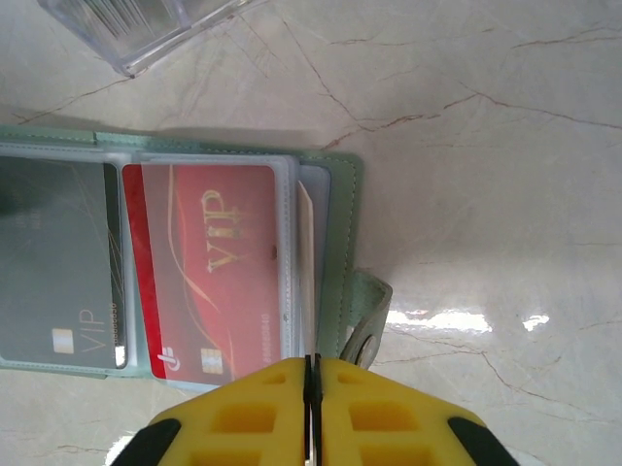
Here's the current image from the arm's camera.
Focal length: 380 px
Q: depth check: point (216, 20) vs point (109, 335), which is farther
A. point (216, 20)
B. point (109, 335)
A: B
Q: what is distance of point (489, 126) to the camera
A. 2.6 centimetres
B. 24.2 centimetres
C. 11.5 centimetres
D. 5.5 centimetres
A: C
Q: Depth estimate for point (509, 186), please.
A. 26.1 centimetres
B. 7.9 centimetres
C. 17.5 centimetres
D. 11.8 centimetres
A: D
